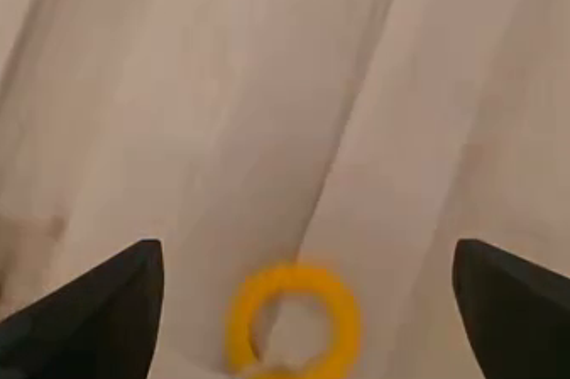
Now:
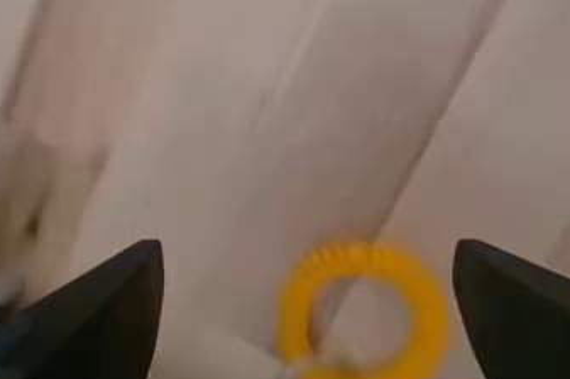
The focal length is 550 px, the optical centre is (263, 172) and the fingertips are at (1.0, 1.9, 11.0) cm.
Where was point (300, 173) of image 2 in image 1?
[230, 216]
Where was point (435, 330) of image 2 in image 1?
[351, 327]
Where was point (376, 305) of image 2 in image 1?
[303, 313]
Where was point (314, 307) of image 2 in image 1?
[254, 321]
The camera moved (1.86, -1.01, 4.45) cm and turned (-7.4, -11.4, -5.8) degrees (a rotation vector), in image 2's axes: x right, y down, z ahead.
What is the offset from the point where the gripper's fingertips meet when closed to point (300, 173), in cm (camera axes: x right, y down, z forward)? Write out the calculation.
In image 1: (230, 216)
Lens distortion: small
With the camera's turn undone = (230, 216) rotated by (7.4, 11.4, 5.8) degrees = (339, 147)
Parallax in x = 339 - 300 = 39 px
Pixels from centre = 339 - 263 = 76 px
Depth = (focal length · move right - pixels from centre · move ahead) / parallax = (550 · 1.86 - 76 · 4.45) / 39 = (1023 - 338.2) / 39 = 684.8 / 39 = 17.6 cm
Right of the camera = (x - centre x) · depth / focal length = (300 - 263) · 17.6 / 550 = 1.2 cm
Down from the camera = (y - centre y) · depth / focal length = (173 - 172) · 17.6 / 550 = 0.0 cm
From the fingertips = (right, down, depth) - fingertips = (1.2, 0.0, 17.6) - (1.0, 1.9, 11.0) = (0.2, -1.9, 6.6) cm
Between the fingers? no
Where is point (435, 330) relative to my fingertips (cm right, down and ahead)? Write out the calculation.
In image 1: (351, 327)
Lens distortion: small
With the camera's turn undone = (351, 327) rotated by (7.4, 11.4, 5.8) degrees = (451, 272)
Parallax in y = 272 - 330 = -58 px
Pixels from centre = 272 - 172 = 100 px
Depth = (focal length · move down - pixels from centre · move ahead) / parallax = (550 · (-1.01) - 100 · 4.45) / (-58) = (-555.5 - 445) / (-58) = -1000.5 / (-58) = 17.2 cm
Right of the camera = (x - centre x) · depth / focal length = (435 - 263) · 17.2 / 550 = 5.4 cm
Down from the camera = (y - centre y) · depth / focal length = (330 - 172) · 17.2 / 550 = 4.9 cm
From the fingertips = (right, down, depth) - fingertips = (5.4, 4.9, 17.2) - (1.0, 1.9, 11.0) = (4.4, 3.0, 6.2) cm
Between the fingers? no
